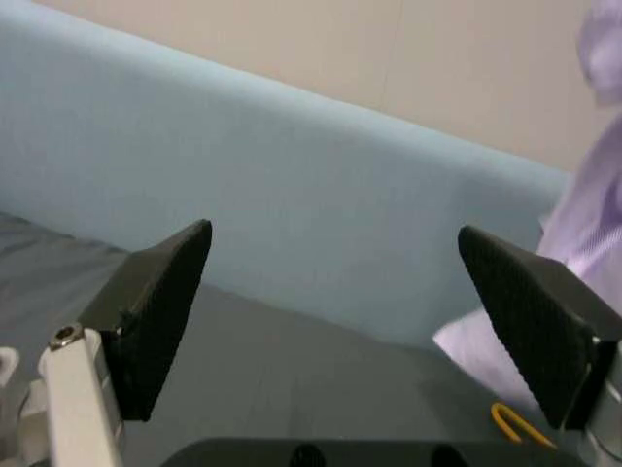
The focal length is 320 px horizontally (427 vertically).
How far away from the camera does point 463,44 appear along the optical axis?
68.7 cm

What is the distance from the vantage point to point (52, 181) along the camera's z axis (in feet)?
2.358

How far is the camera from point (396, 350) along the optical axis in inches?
27.76

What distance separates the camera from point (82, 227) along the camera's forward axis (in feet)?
2.404

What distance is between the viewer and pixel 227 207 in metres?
0.706

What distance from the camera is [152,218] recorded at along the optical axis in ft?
2.359

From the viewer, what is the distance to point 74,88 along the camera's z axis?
68.1cm

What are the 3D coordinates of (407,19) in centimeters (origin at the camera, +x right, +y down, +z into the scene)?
(21.6, -35.2, 68.3)

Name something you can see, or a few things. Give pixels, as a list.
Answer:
- hanger (500, 410)

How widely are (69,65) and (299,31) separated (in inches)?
19.82

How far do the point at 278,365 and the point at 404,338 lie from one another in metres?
0.324

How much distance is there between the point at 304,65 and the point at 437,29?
299mm

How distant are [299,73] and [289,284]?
0.370m

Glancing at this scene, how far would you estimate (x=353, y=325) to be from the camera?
2.406 ft

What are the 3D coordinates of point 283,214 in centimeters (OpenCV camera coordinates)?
(-5.6, -3.5, 70.2)
